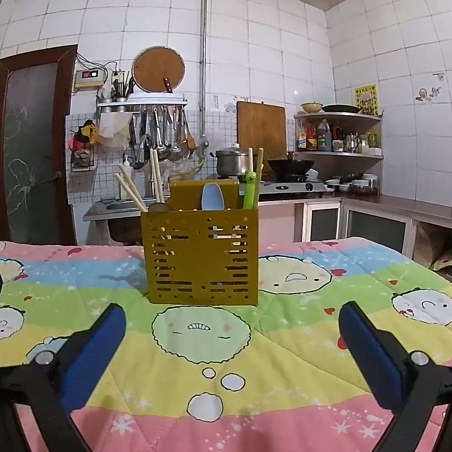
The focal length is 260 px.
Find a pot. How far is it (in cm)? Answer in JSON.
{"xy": [233, 158], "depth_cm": 146.6}
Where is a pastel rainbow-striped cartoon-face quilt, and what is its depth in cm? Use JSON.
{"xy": [221, 402], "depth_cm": 17.6}
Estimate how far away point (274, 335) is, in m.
0.267
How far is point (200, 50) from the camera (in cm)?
159.2
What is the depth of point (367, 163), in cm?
193.9
